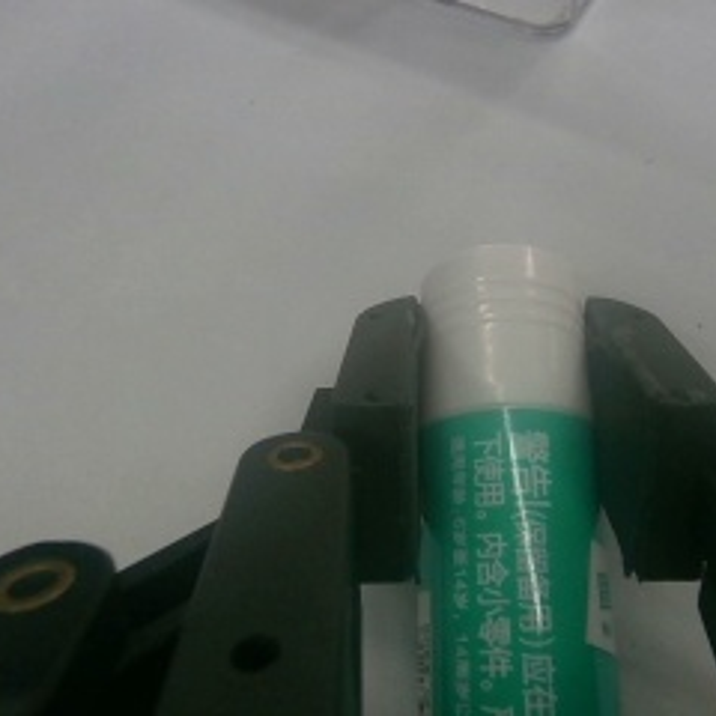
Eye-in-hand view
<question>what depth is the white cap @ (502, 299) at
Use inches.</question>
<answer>3.7</answer>
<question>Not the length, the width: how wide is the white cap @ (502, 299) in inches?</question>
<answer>0.9</answer>
